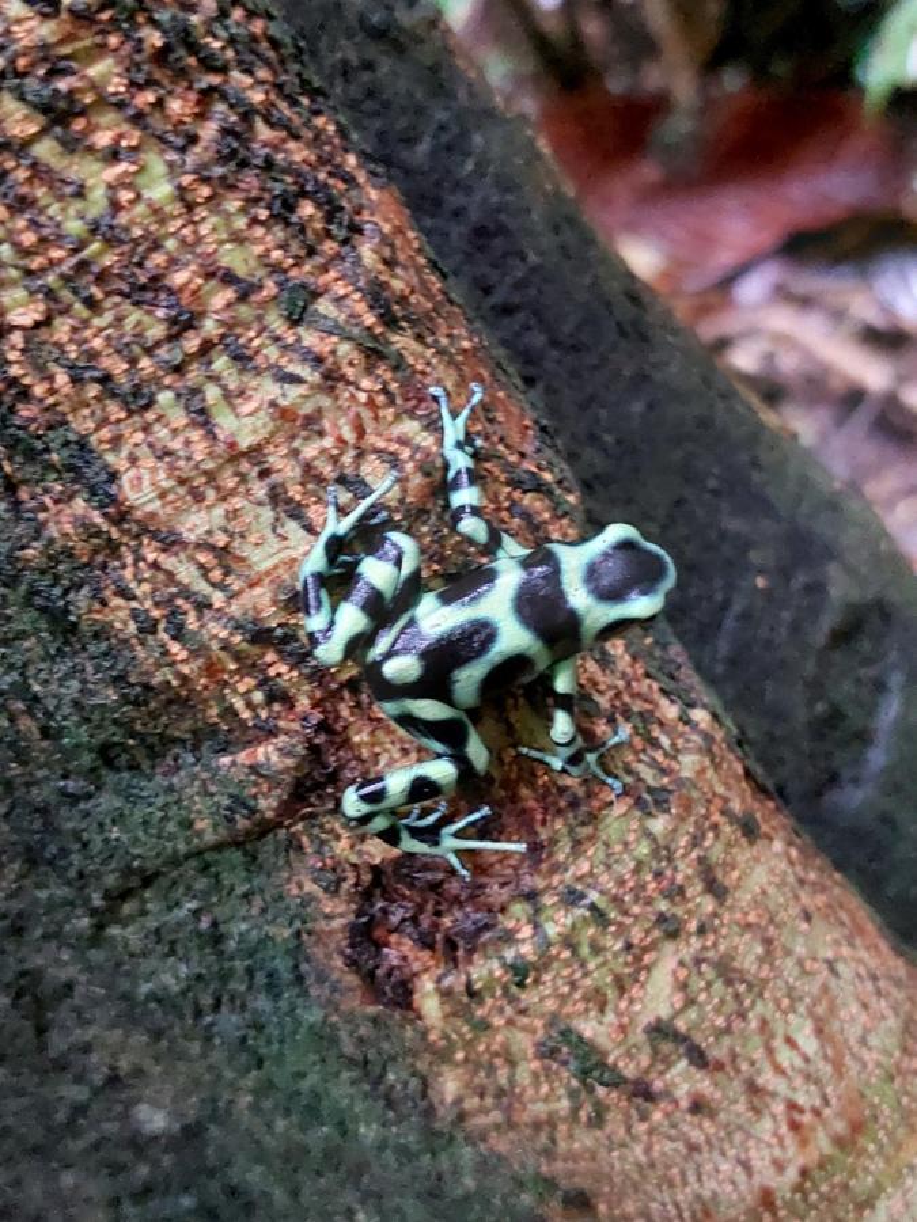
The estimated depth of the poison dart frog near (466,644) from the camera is 0.18m.
